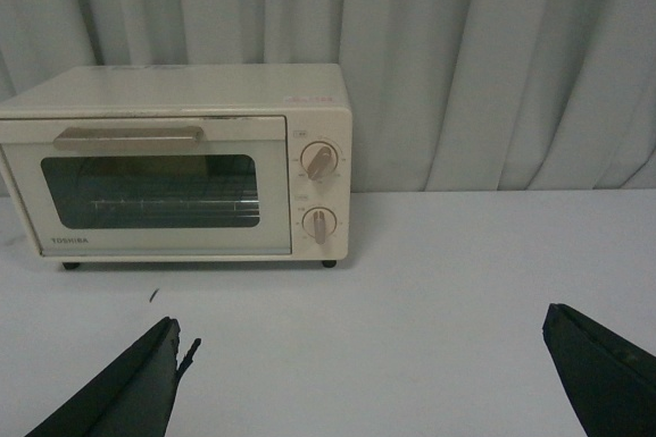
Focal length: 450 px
please estimate depth for the handle at 75,139
I need it in centimeters. Round it.
40 cm
left or right of the jaws: the handle at 75,139
left
